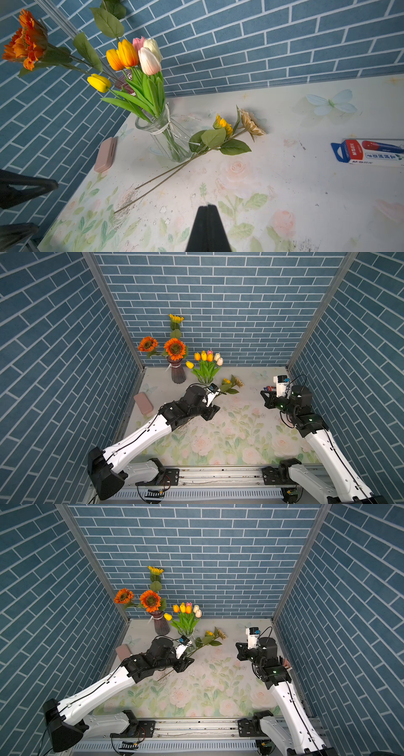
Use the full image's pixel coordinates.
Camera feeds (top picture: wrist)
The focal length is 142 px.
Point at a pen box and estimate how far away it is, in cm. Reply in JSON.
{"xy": [371, 152], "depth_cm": 29.4}
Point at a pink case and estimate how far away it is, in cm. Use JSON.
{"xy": [104, 155], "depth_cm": 63.2}
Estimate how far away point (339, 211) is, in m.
0.275
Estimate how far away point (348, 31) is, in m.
0.352
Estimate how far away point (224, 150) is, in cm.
42.0
